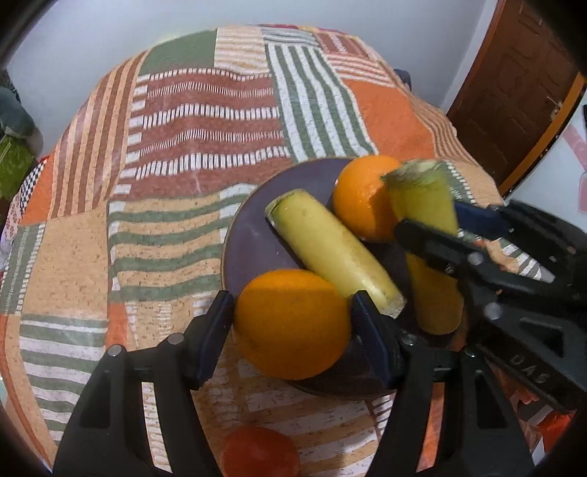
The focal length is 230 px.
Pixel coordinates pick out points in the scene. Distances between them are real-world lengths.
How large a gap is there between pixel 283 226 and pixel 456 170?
0.838 feet

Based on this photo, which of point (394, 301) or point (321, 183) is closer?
point (394, 301)

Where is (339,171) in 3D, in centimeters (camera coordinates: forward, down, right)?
(18.6, -5.7, 3.9)

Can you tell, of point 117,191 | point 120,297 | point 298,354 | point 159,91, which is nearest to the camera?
point 298,354

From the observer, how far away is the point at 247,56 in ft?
0.851

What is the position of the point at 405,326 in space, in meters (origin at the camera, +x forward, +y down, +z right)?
(0.137, 0.063, 0.079)

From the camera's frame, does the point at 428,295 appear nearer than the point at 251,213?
Yes

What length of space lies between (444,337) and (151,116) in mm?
360

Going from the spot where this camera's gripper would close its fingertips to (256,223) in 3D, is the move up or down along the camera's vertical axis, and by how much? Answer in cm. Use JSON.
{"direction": "up", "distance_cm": 4.5}

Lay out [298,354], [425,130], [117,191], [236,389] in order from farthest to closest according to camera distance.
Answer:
[425,130] → [117,191] → [236,389] → [298,354]

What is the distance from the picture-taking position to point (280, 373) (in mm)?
97

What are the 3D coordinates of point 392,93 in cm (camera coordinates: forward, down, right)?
(29.3, -23.7, 16.1)

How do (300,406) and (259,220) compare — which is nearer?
(300,406)

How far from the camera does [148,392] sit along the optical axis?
0.106 metres

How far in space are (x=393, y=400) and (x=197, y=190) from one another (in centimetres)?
23.7

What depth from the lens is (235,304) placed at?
0.370 ft

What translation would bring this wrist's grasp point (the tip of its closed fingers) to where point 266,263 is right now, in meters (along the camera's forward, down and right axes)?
(0.023, -0.016, -0.019)

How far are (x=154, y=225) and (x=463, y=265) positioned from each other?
0.214 metres

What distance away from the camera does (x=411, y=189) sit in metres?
0.099

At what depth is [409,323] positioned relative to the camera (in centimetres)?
13.8

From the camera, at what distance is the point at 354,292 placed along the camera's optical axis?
0.410ft

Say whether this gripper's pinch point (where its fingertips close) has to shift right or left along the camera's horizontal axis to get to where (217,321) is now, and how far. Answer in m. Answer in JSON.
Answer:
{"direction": "left", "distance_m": 0.033}

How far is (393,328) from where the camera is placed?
79mm

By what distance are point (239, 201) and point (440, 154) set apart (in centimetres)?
28.4

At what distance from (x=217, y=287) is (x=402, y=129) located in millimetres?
293

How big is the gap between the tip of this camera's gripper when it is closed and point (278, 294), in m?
0.028

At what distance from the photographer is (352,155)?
0.239 m
